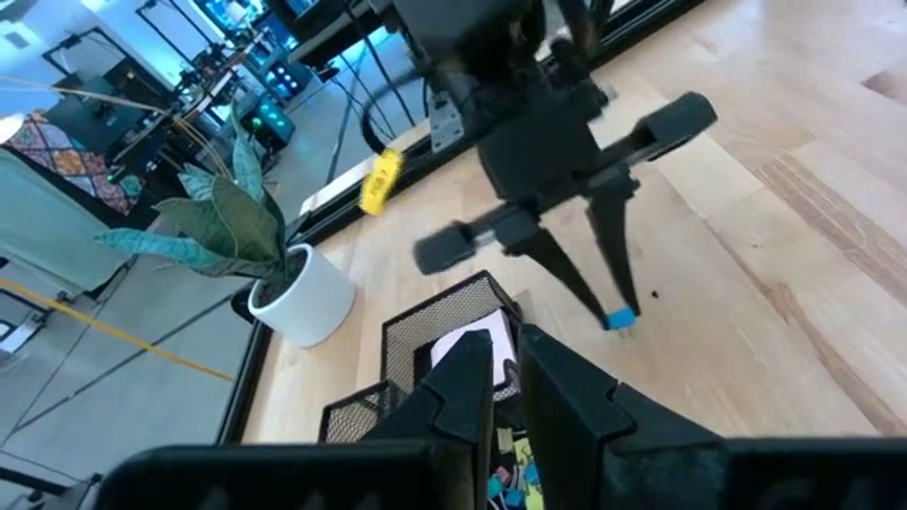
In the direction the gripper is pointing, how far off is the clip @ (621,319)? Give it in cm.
17.1 cm
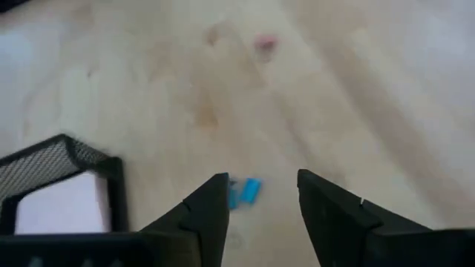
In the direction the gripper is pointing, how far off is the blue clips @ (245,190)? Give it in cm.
4.1 cm
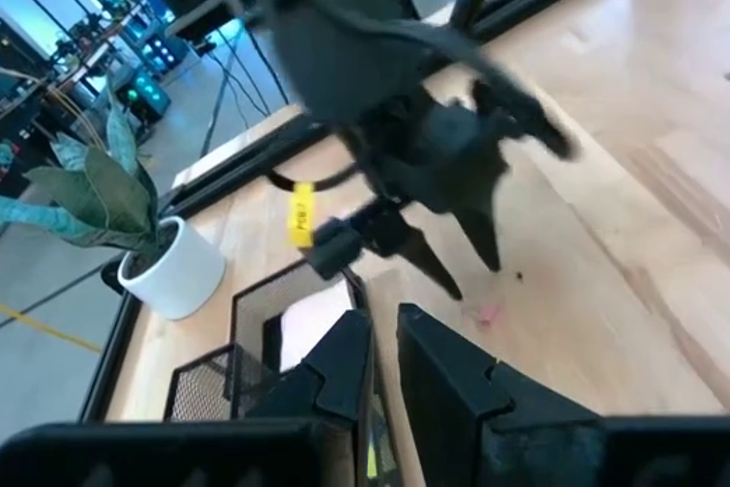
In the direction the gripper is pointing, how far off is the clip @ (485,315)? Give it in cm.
18.4 cm
